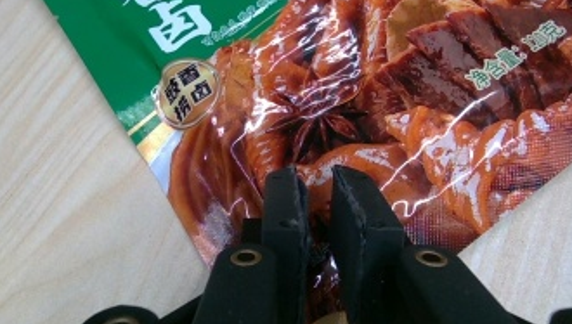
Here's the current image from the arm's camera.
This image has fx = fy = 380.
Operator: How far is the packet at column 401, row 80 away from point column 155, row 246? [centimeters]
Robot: About 9.4 centimeters.
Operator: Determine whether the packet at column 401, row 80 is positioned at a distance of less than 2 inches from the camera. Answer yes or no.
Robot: no
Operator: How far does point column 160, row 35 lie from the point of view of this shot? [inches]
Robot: 5.6 inches from the camera.
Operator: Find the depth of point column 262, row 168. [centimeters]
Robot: 11.3 centimeters.
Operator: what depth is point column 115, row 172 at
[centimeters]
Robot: I'd say 12.8 centimeters.
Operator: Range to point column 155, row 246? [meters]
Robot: Estimated at 0.116 meters.
